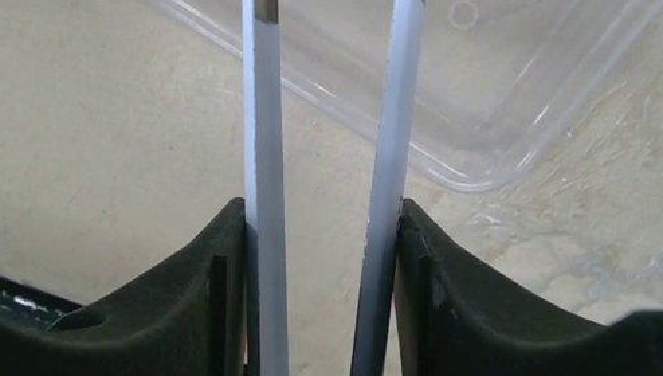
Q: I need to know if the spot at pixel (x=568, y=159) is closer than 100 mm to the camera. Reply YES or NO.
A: NO
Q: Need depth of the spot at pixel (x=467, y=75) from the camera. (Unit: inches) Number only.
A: 9.0
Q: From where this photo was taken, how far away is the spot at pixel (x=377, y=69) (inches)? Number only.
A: 9.2
